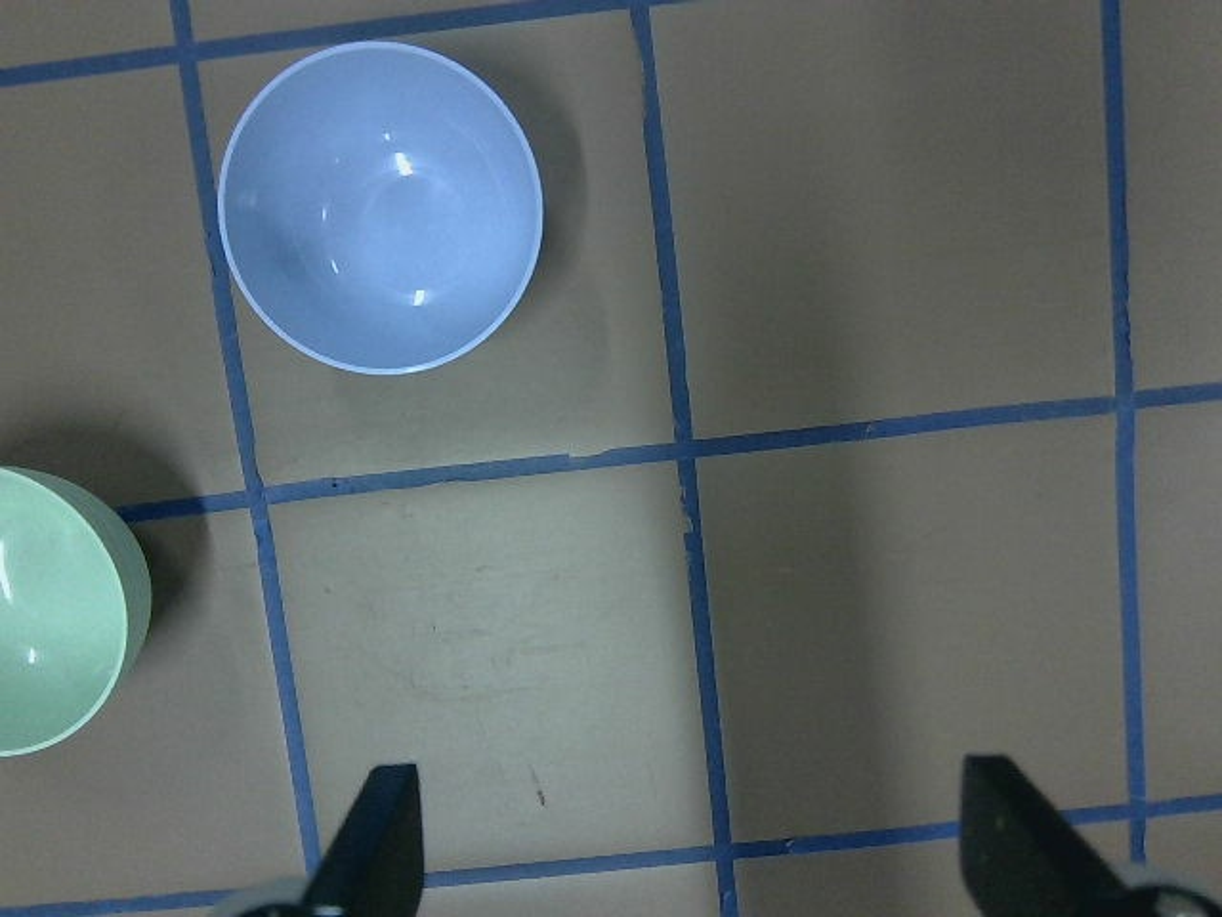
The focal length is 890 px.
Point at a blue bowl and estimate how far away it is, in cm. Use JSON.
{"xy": [379, 191], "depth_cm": 46.5}
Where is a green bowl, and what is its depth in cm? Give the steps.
Position in the image: (73, 572)
Edge pixels: (75, 486), (75, 730)
Size in pixels = 730 − 486 = 244 px
Physical size ≈ 12.4 cm
Depth = focal length × physical size / size in pixels = 890 × 12.4 / 244 = 45.2 cm
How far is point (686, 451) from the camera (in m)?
0.49
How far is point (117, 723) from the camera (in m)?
0.52
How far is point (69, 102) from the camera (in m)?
0.47
